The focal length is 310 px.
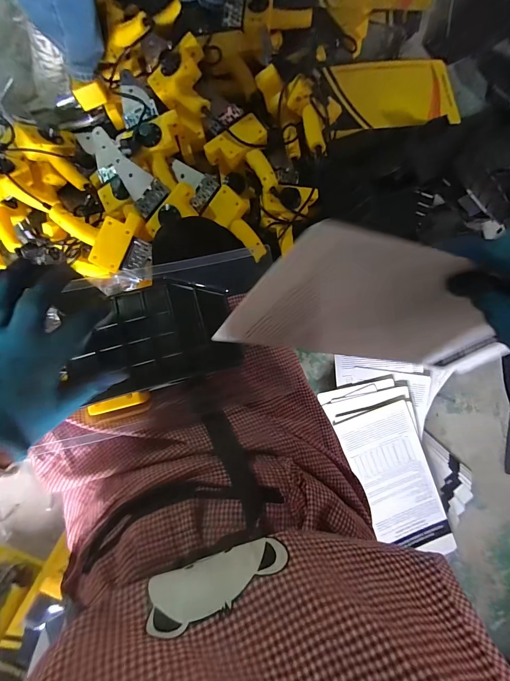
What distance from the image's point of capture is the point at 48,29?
65.8 centimetres

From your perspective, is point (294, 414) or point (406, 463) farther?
point (406, 463)

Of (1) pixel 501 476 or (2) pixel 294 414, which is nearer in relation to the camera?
(2) pixel 294 414

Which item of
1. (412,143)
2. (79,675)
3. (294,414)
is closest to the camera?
(79,675)

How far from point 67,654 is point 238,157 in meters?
0.750

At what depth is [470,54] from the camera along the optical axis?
804mm

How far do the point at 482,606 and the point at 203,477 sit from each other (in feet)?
2.981

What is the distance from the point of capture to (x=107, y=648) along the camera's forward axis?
175 mm

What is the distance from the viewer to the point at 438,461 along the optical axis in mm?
765

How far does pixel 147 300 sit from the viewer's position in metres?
0.357

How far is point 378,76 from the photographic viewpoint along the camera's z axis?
2.541 feet

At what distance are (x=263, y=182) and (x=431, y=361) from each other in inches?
19.25

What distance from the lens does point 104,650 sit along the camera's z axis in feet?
0.570

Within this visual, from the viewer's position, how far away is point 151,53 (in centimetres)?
68.9

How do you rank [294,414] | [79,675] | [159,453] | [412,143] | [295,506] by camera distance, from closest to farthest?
1. [79,675]
2. [295,506]
3. [159,453]
4. [294,414]
5. [412,143]

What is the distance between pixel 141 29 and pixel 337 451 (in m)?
0.912

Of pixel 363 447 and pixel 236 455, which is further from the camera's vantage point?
pixel 363 447

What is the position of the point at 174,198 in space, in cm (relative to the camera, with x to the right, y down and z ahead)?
(-16.2, -28.4, 61.9)

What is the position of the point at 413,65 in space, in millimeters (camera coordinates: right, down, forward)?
(402, -694, 783)

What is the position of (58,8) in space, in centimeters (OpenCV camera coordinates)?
(-38.9, -65.7, 61.2)

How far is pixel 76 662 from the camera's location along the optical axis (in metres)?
0.169

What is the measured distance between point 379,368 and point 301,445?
17.55 inches

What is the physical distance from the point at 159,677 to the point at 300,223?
0.729 m
